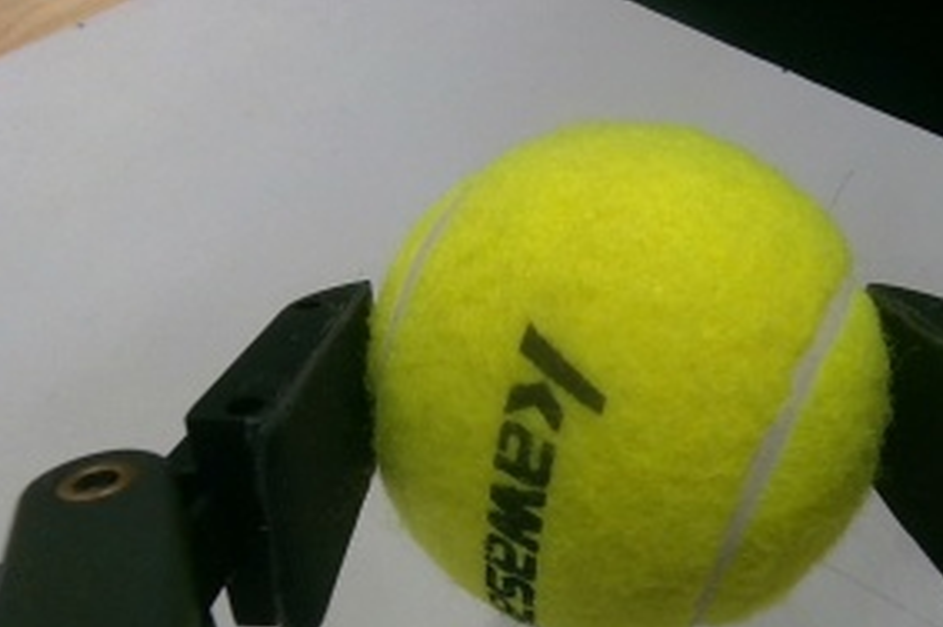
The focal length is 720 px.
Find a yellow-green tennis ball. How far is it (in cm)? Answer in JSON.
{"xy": [631, 361], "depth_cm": 7.6}
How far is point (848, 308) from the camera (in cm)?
8.4
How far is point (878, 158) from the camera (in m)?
0.327
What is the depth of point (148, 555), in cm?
6.3
